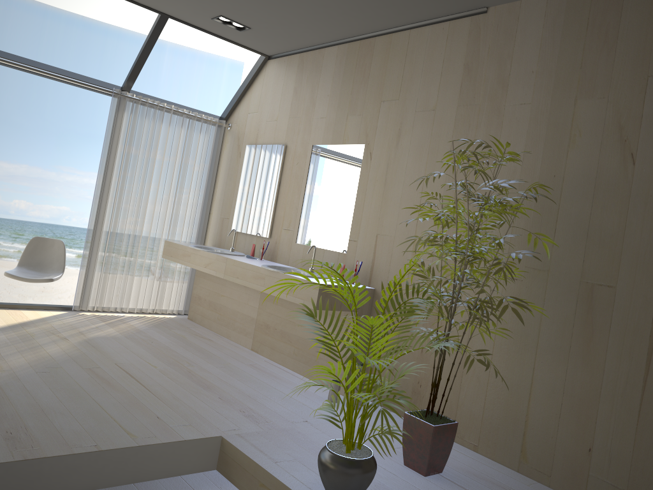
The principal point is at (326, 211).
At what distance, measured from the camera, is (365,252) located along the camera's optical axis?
4221 mm

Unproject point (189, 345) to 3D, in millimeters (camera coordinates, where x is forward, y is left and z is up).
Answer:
(4694, 1137, -1117)

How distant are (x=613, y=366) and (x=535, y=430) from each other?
57 cm

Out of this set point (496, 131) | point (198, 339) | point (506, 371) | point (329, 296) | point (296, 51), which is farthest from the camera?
point (296, 51)

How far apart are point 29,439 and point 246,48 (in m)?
3.98

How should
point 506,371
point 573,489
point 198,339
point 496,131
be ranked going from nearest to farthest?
point 573,489, point 506,371, point 496,131, point 198,339

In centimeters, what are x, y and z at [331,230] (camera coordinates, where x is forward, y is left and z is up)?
(456, -4, -16)

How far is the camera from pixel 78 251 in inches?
576

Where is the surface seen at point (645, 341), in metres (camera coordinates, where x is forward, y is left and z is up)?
(2.72, -1.53, -0.63)

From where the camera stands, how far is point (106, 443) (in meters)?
2.57

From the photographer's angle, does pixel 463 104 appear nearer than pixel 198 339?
Yes

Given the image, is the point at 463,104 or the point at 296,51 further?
the point at 296,51

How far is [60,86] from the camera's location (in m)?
14.3

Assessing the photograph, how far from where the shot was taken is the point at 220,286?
5.42m

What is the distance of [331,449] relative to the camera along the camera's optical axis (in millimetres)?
2405

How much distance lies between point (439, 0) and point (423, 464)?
2829 mm

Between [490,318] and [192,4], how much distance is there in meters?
3.33

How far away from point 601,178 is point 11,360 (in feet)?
11.9

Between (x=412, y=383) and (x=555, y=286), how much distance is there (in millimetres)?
1178

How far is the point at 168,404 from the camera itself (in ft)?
10.5

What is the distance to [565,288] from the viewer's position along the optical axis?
10.0 feet

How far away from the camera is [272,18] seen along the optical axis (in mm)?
4592

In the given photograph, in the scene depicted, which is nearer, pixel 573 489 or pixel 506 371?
pixel 573 489
